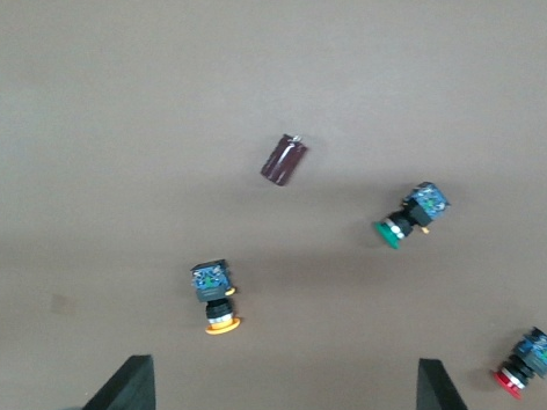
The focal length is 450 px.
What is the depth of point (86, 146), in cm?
50.6
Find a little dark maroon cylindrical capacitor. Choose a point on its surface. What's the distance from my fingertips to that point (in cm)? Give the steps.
Where the fingertips would meet: at (289, 367), depth: about 16.4 cm
Little dark maroon cylindrical capacitor: at (278, 168), depth: about 48.0 cm
Forward = object depth - fingertip depth = 48.0 - 16.4 = 31.6 cm
Right of the fingertips: about -3.3 cm
Down from the fingertips: about -9.8 cm
Total distance = sqrt(forward^2 + right^2 + down^2) = sqrt(31.6^2 + (-3.3)^2 + (-9.8)^2) = 33.2 cm
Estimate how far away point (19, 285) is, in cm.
53.2
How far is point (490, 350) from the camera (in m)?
0.532
